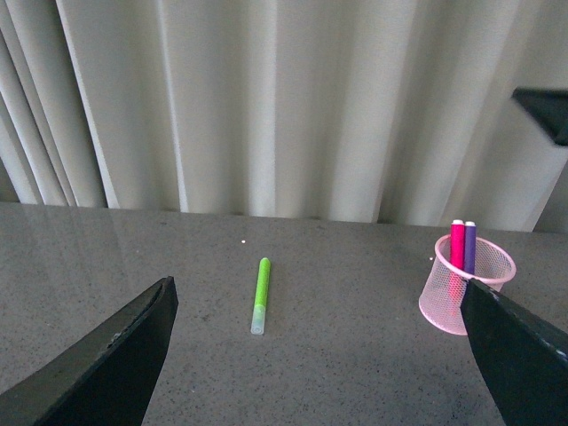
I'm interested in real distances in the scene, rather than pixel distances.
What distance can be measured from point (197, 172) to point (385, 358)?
16.41 inches

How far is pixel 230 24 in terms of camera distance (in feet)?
1.66

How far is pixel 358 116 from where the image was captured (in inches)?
22.12

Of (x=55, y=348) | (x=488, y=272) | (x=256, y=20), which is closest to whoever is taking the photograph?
(x=55, y=348)

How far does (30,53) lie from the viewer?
1.625 feet

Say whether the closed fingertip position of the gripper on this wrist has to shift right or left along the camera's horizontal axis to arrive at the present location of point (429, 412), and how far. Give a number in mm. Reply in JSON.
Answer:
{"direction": "right", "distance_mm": 137}

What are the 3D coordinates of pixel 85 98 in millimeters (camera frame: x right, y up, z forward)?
(-297, 181, 527)

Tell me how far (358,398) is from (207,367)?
0.536 ft

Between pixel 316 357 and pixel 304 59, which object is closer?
pixel 316 357

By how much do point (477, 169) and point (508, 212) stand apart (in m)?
0.10

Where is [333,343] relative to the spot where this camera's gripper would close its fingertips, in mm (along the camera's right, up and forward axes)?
(50, -126, 317)

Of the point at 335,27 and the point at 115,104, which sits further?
the point at 115,104

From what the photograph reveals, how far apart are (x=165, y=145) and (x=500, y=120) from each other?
1.896 ft

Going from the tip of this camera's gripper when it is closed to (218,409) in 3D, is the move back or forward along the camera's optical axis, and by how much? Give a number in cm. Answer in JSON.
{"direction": "forward", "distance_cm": 24.2}

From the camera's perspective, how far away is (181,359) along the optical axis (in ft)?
1.28

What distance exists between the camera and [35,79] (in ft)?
1.69

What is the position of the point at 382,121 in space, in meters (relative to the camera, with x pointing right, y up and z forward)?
(0.154, 0.152, 0.553)

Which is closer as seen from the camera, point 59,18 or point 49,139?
point 59,18

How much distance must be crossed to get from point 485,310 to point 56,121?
2.130 ft

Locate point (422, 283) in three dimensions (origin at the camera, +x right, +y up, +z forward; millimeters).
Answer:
(205, -96, 521)

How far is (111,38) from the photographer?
50.9cm

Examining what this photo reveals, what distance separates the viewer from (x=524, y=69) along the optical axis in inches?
21.52

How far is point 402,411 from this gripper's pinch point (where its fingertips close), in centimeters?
32.1

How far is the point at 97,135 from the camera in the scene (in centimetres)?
56.5

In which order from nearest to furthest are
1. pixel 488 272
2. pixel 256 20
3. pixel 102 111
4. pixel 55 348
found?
pixel 55 348, pixel 488 272, pixel 256 20, pixel 102 111

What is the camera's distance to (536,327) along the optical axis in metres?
0.08

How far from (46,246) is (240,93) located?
1.290ft
